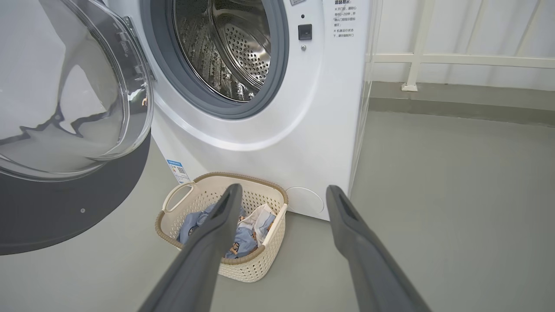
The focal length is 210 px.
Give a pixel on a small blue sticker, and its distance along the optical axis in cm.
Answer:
[177, 171], 71.5 cm

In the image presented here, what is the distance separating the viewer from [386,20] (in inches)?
37.87

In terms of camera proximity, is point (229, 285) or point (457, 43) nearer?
point (229, 285)

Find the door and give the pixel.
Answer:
[65, 208]

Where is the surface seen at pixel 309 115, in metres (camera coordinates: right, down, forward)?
(0.060, -0.070, 0.395)

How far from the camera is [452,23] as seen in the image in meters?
0.89

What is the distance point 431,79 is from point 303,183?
3.373 ft

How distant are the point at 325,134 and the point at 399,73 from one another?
93.6cm

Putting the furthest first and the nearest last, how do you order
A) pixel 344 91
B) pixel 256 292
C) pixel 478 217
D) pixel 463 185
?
pixel 463 185, pixel 478 217, pixel 256 292, pixel 344 91

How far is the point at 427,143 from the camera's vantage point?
821 mm

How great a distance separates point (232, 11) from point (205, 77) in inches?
9.56

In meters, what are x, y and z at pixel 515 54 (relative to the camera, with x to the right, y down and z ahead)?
(1.026, -0.424, 0.865)

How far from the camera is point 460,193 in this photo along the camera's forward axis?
60.5cm

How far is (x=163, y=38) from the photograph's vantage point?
1.506ft

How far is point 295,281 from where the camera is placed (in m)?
0.47

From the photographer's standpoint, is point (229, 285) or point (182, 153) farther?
point (182, 153)

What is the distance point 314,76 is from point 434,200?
0.52 m

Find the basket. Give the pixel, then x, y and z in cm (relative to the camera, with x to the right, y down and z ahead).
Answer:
(161, 221), at (-25.8, 15.3, 48.4)

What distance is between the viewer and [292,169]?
0.49 m

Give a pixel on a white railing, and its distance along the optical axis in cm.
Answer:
[455, 60], 91.9 cm

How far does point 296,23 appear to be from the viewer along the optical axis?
0.33 metres
